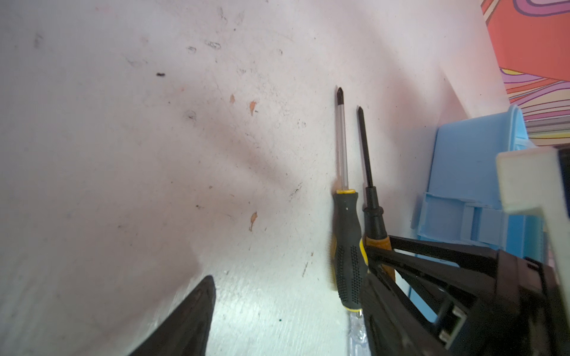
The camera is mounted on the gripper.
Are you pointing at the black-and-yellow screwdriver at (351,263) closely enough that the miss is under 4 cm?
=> No
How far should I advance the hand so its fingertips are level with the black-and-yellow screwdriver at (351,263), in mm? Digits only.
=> 39
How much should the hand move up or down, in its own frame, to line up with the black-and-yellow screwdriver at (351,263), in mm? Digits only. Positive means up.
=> -30
